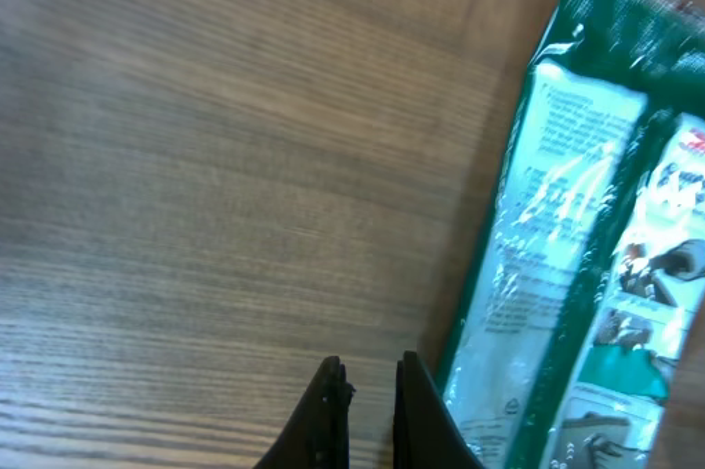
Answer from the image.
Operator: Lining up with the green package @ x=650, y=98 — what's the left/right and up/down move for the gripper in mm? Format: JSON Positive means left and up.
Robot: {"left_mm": -123, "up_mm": 35}
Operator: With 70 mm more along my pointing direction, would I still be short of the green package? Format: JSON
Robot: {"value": true}
